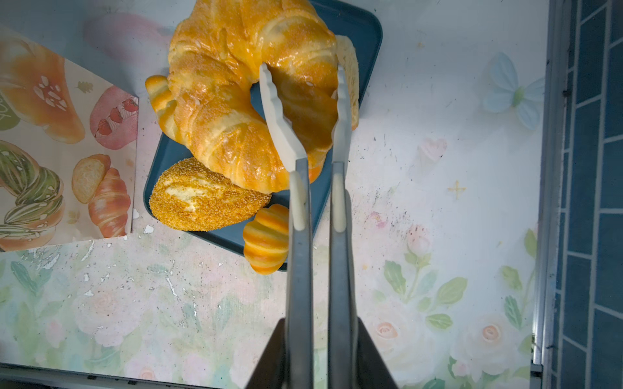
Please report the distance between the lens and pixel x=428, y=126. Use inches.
Pixel x=428, y=126 sits about 13 in away.

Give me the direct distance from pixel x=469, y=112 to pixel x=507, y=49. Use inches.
About 4 in.

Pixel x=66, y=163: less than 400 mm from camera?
Yep.

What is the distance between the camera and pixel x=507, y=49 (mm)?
Estimated at 326 mm.

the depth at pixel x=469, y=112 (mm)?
The depth is 329 mm.

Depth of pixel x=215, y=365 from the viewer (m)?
0.35 m from the camera.

